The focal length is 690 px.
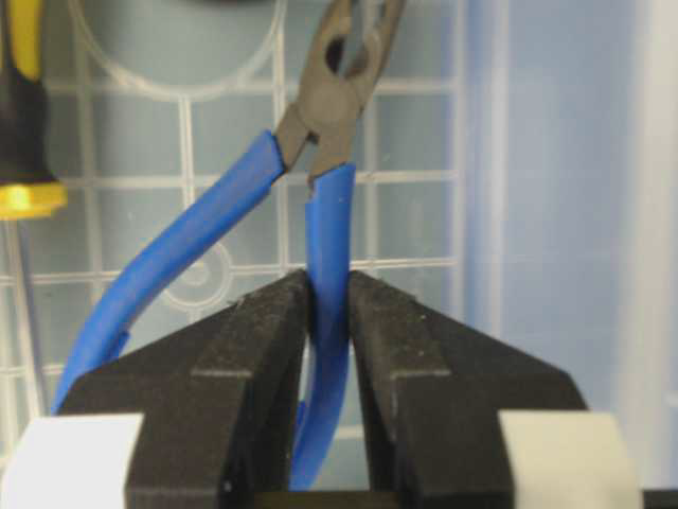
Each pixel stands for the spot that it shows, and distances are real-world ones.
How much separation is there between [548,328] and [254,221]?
9.0 cm

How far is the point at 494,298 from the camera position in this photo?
0.679 ft

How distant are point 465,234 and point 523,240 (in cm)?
1.7

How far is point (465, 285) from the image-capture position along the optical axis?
0.209m

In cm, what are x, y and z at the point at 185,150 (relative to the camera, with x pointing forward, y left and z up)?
(19.8, 4.3, 3.3)

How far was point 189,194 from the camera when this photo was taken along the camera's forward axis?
0.200m

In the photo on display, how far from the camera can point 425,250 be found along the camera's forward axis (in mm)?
207

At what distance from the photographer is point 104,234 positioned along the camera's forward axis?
0.197 m

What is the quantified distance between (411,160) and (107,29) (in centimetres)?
9.3

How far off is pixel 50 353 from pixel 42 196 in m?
0.047

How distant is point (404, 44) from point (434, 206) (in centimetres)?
4.8

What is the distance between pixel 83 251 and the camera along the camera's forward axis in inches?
7.74

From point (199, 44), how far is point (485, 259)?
0.104m

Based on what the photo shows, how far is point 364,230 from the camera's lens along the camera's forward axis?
20.4cm

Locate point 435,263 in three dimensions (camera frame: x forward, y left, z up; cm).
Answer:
(20.8, -3.1, 0.0)

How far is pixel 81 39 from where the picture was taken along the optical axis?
19.1 centimetres

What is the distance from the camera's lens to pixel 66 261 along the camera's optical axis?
196 mm

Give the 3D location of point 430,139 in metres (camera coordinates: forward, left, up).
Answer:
(0.204, -0.028, 0.037)
